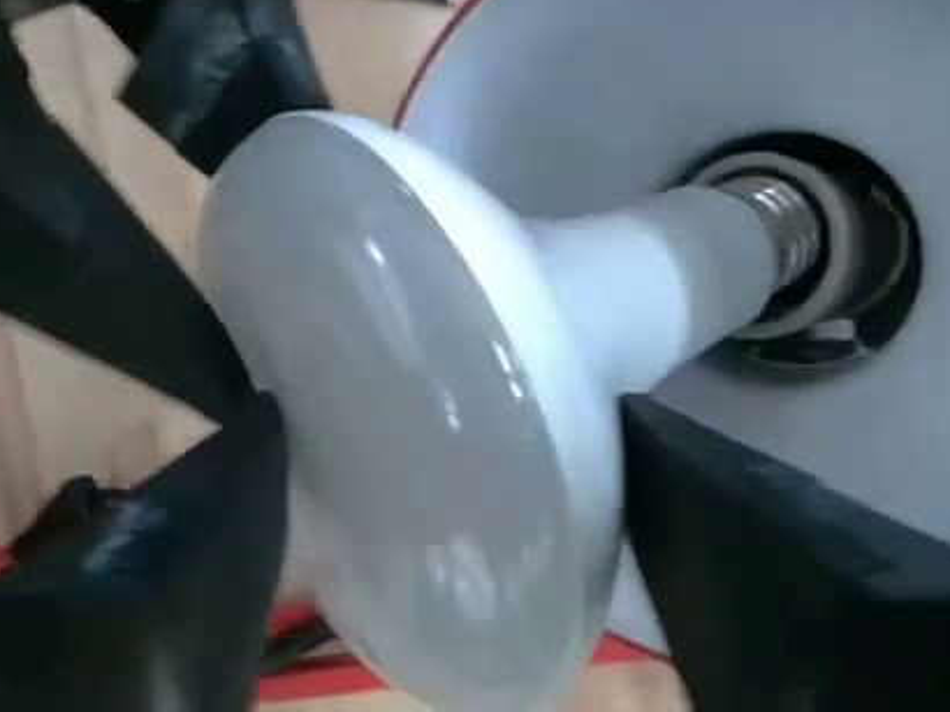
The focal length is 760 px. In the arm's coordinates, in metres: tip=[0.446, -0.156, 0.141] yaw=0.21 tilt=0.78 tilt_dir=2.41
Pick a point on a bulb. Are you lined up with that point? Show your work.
Bulb: at (450, 328)
Spot straight below the gripper: (458, 425)
Gap right in the picture ≈ 0.010 m
Gap up in the picture ≈ 0.009 m
Picture right, in the arm's axes = (cos(yaw), sin(yaw)) = (cos(0.21), sin(0.21)) = (0.978, 0.208)
Picture up, in the arm's axes = (-sin(yaw), cos(yaw)) = (-0.208, 0.978)
Move = gap right × picture right + gap up × picture up = 0.010 × (0.978, 0.208) + 0.009 × (-0.208, 0.978) = (0.008, 0.011) m
New position = tip + move = (0.446, -0.156) + (0.008, 0.011) = (0.454, -0.145) m
Distance to move = √(0.008² + 0.011²) = 0.014 m
Lined up (within 0.02 m)? 0.014 < 0.02, so yes
